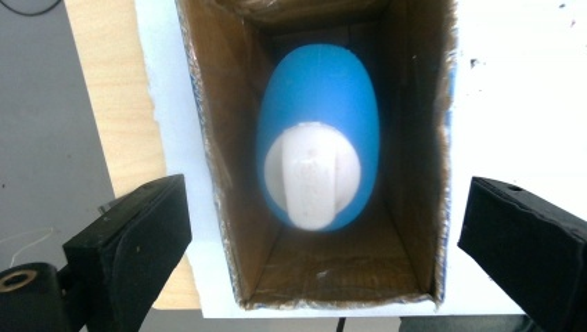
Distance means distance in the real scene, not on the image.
[request] distance from point <54, 68> to point <514, 226>?
[reply] 132.9 centimeters.
[request] distance from point <49, 147> to point <432, 199>?
[reply] 135.4 centimeters.
[request] distance from point <8, 205> to point <443, 213>?
[reply] 157.6 centimeters.
[request] For point <443, 213> and point <49, 147>, whose distance to the camera is larger?
[reply] Point <49, 147>.
[request] Is point <251, 299> or is point <514, 226> the farther one from the camera?
[reply] Point <251, 299>.
[request] I'm trying to tell which is farther from the camera, point <8, 205> or point <432, 199>.
[reply] Point <8, 205>.
[request] Give me the range from the camera to point <54, 68>.
[reply] 101.6 centimeters.
